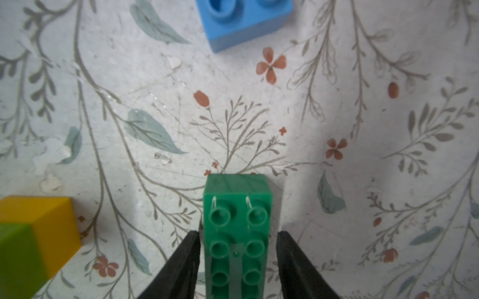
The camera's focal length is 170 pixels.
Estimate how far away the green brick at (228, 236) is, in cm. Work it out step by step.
Actual size ≈ 3.1 cm
Edges: (204, 236), (268, 236)
Apparent size = 268 - 204 = 64 px
Depth = focal length · actual size / apparent size = 170 · 3.1 / 64 = 8.2 cm
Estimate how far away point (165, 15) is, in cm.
7.3
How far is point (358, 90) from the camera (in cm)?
8.5
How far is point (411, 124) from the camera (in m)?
0.09
